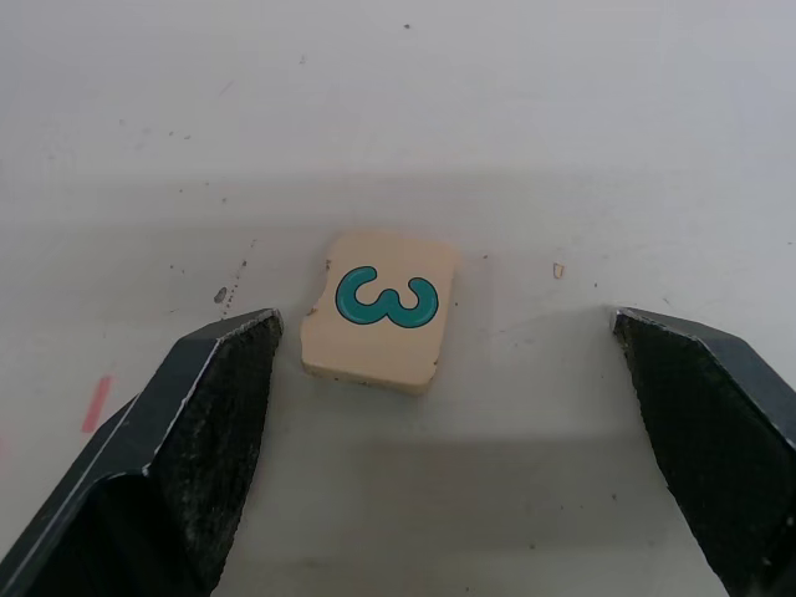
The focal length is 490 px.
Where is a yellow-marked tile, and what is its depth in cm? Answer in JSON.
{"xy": [374, 328], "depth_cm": 9.6}
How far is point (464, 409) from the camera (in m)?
0.09
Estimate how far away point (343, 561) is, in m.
0.08
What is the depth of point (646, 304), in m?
0.11
